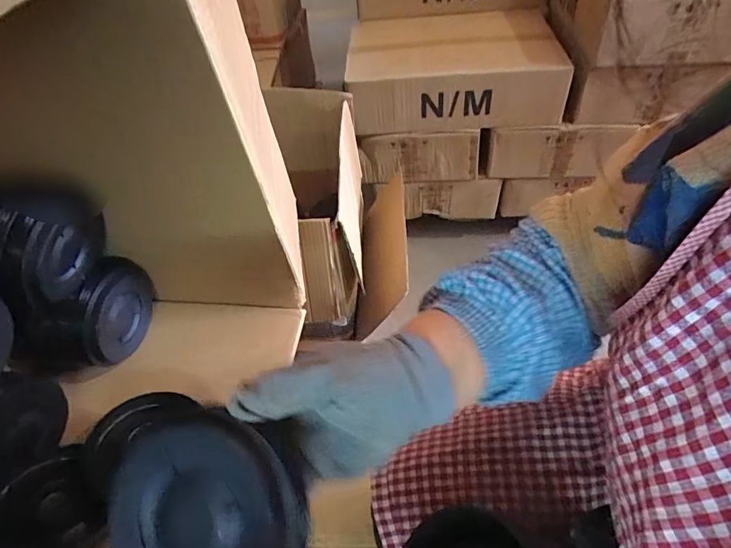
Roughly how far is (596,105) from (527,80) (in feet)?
0.75

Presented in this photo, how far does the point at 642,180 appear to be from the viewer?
0.957ft

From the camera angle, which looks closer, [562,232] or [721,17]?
[562,232]

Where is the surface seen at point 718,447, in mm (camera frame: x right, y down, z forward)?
(160, 79, 207)

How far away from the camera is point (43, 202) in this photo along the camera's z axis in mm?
546

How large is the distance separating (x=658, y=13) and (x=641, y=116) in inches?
11.55

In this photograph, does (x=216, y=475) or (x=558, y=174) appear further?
(x=558, y=174)

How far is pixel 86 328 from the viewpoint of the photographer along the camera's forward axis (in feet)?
1.81

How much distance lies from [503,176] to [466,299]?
1.36 metres

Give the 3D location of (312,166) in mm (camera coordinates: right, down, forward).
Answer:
(-144, -294, 1260)

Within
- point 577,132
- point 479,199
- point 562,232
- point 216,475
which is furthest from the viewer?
point 479,199

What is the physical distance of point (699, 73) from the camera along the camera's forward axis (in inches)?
53.09

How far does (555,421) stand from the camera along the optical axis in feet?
1.31

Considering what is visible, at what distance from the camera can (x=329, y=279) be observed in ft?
2.84

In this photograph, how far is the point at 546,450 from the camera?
1.263 feet

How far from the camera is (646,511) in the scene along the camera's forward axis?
23.0 centimetres

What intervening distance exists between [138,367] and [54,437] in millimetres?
117

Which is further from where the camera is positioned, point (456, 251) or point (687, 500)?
point (456, 251)

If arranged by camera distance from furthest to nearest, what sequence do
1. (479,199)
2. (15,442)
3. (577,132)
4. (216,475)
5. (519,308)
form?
(479,199) > (577,132) > (15,442) > (519,308) > (216,475)

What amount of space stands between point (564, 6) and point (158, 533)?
187.1 cm

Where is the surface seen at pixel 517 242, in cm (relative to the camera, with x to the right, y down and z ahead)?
(12.7, -2.6, 38.2)

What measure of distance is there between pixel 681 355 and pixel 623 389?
0.138 feet

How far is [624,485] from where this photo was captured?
0.827 ft
